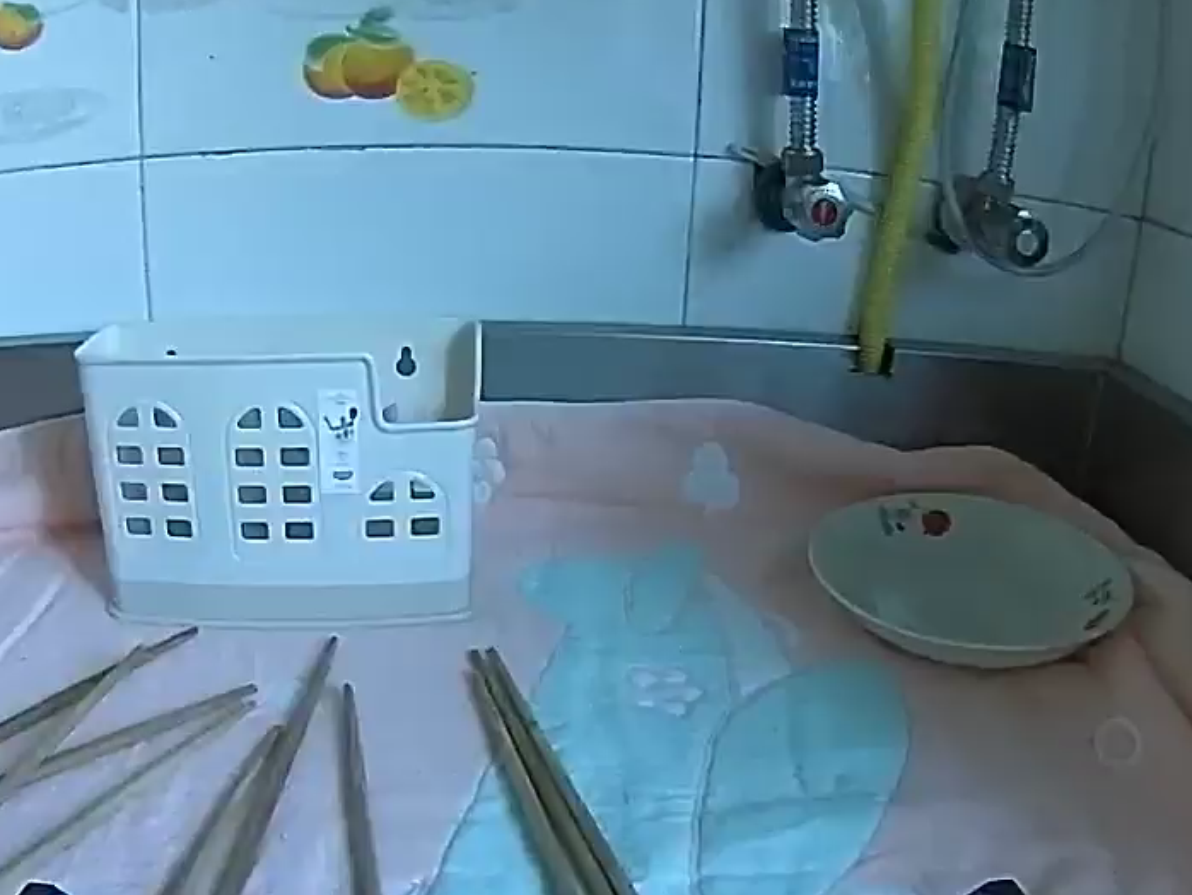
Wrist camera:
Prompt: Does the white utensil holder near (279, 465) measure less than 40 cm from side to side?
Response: yes

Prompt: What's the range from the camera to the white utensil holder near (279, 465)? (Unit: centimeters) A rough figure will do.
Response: Around 48 cm.

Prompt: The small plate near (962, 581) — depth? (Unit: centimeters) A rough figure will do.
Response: About 57 cm.

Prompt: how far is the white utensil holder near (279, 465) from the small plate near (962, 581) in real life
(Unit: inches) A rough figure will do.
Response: They're about 15 in apart.

